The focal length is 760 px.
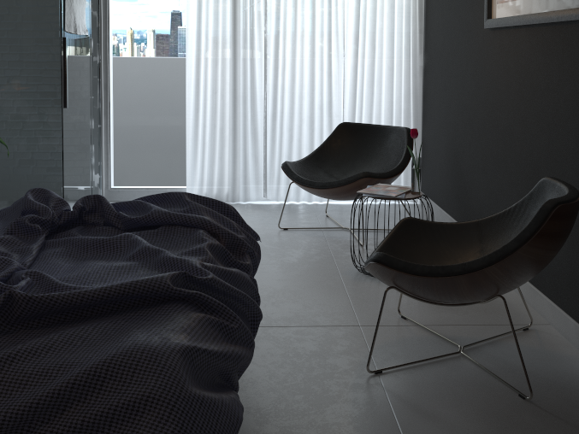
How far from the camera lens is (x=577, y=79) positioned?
3059 millimetres

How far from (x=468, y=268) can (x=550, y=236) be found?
0.31 meters

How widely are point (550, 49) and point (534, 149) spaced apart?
495 mm

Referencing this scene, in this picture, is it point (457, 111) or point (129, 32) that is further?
point (129, 32)

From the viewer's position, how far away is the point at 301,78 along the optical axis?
5.76 m

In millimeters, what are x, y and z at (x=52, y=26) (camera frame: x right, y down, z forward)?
(-1453, -1164, 4514)

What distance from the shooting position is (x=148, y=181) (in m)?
6.02

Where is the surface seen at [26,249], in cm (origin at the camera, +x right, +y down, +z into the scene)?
(-87, 11, 254)

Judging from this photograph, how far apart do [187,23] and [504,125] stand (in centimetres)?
271

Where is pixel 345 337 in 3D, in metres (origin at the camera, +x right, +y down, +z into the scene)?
(0.24, 0.50, 3.28)

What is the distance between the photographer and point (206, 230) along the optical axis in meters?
2.63

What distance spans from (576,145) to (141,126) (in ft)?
12.1

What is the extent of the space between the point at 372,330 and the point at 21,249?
154cm

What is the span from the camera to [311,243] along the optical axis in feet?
15.7

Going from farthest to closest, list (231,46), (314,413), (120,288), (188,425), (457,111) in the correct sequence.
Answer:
(231,46) > (457,111) > (314,413) > (120,288) > (188,425)

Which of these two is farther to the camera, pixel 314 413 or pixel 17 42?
pixel 17 42

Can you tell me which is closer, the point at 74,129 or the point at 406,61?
the point at 74,129

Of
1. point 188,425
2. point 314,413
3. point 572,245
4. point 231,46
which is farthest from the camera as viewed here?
point 231,46

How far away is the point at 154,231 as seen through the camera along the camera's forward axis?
262cm

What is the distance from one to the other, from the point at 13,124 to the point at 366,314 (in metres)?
2.54

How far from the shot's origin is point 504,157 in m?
4.01

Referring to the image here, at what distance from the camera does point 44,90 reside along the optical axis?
4.60 meters

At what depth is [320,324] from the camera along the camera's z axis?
11.2ft
